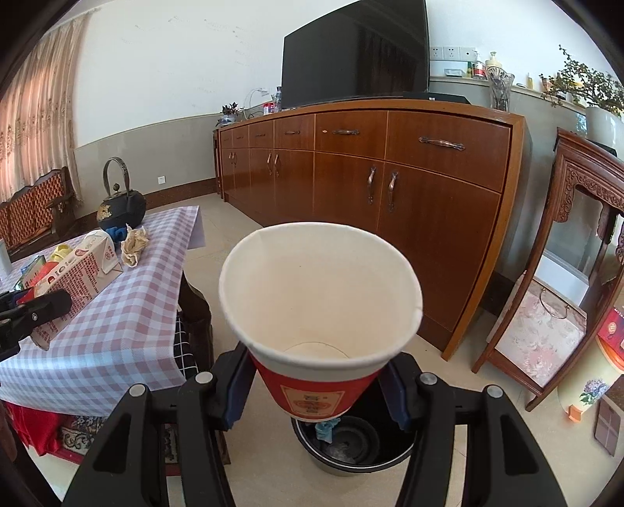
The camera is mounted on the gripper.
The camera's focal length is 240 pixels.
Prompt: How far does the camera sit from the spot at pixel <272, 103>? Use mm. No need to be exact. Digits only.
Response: 1599

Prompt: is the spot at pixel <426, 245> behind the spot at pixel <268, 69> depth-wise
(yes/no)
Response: no

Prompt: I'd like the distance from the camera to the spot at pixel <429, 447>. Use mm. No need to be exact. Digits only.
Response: 45

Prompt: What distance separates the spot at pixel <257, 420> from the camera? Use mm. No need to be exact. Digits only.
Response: 530

